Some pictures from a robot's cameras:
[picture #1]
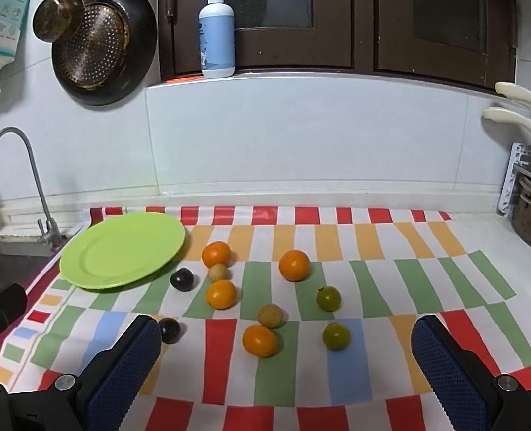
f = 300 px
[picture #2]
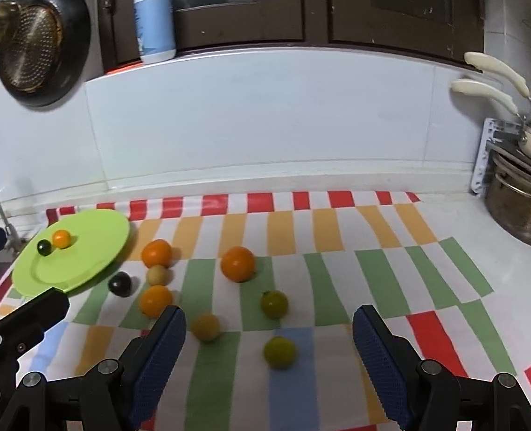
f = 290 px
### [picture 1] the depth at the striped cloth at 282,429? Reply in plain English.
Depth: 8.1 inches.

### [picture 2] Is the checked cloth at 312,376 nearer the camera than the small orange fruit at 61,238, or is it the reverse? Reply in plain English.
The closer one is the checked cloth.

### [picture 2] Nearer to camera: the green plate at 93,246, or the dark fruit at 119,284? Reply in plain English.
It looks like the dark fruit is nearer.

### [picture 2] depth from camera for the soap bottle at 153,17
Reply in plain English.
13.2 inches or so.

